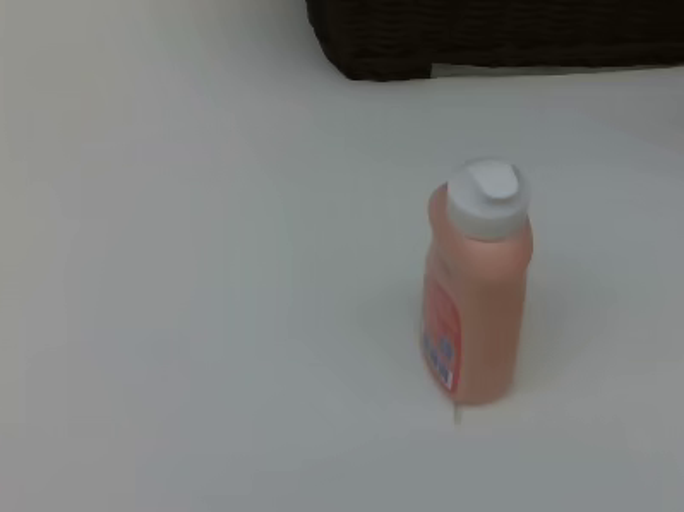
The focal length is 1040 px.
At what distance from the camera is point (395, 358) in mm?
433

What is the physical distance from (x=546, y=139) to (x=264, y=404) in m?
0.193

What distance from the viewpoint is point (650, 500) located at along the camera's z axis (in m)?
0.389

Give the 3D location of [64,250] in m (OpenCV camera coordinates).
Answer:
(-0.123, -0.002, 0.475)

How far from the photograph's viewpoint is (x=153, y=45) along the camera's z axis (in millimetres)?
553

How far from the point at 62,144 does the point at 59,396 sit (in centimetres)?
14.0

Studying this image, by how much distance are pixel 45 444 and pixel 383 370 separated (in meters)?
0.136

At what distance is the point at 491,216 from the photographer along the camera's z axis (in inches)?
13.30

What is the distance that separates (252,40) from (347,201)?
12.0 cm

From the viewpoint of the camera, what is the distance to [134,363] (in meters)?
0.438

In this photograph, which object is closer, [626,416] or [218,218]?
[626,416]

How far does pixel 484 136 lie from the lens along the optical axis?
507 millimetres

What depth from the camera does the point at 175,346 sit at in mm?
442

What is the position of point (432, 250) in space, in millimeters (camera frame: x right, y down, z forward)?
(32, -2, 368)

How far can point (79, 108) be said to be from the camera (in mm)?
528

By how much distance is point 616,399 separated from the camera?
1.367ft

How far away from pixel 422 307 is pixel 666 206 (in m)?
0.127

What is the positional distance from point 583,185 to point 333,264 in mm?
125

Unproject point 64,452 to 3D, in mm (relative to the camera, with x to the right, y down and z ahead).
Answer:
(-108, 77, 414)

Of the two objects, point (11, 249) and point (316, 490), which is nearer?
point (316, 490)

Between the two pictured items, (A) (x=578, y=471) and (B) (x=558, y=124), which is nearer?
(A) (x=578, y=471)
